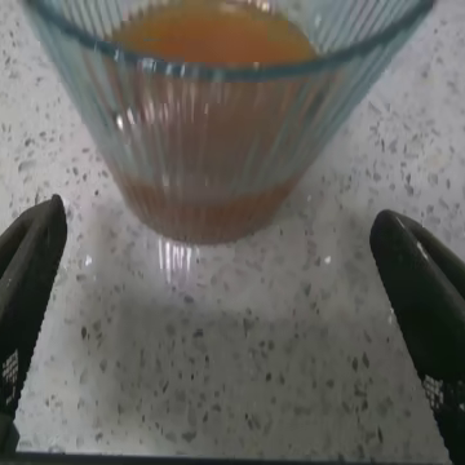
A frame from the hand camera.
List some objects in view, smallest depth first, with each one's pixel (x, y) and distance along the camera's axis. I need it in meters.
- brown liquid: [204, 132], 0.079 m
- ribbed glass cup: [198, 153], 0.087 m

